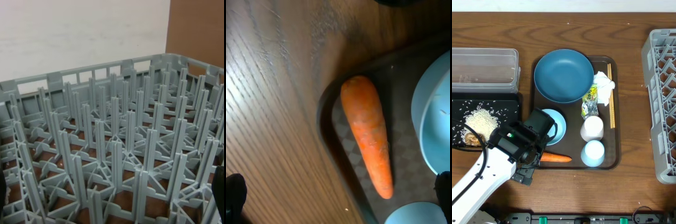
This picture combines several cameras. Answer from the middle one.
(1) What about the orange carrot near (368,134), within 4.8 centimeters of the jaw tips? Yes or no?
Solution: No
